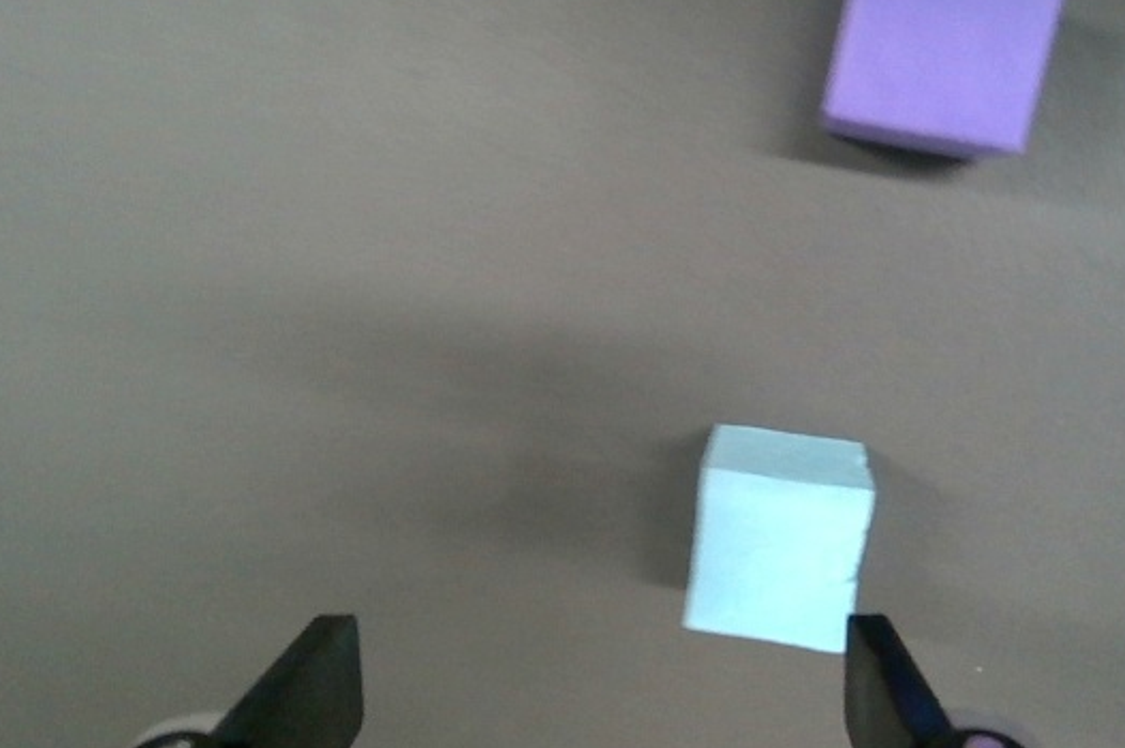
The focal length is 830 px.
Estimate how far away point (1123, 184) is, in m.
0.304
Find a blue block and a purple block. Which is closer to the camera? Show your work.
Blue block: at (783, 537), depth: about 28.9 cm
Purple block: at (946, 33), depth: about 25.5 cm
Depths: 25.5 < 28.9
Answer: purple block
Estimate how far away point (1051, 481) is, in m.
0.327
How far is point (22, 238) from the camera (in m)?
0.390
